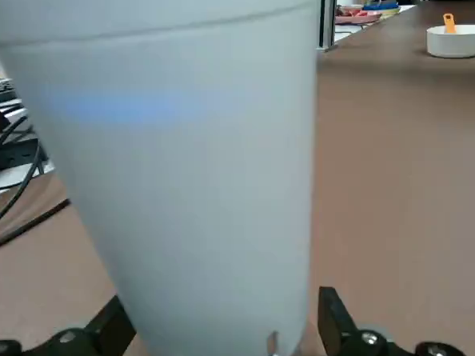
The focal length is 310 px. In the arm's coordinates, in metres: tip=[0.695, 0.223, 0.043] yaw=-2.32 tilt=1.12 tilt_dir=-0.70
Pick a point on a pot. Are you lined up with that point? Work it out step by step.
Pot: pixel (181, 178)
Going straight down, the gripper lands at: (240, 336)
Error right in the image ≈ 0.005 m, after correcting for the viewing angle (in raw pixels, the point is left of the landing spot)
Error up in the image ≈ -0.045 m, after correcting for the viewing angle (in raw pixels, the point is above the landing spot)
Image right, in the arm's axes = (cos(yaw), sin(yaw)) = (cos(-2.32), sin(-2.32)) = (-0.681, -0.732)
Image up, in the arm's axes = (-sin(yaw), cos(yaw)) = (0.732, -0.681)
Move = error right · image right + error up · image up = 0.005 · (-0.681, -0.732) + (-0.045) · (0.732, -0.681) = (-0.036, 0.027) m
New position = tip + move = (0.695, 0.223) + (-0.036, 0.027) = (0.659, 0.250) m
Length of the move = √((-0.036)² + 0.027²) = 0.045 m
Lined up (within 0.02 m)? 0.045 ≥ 0.02, so no
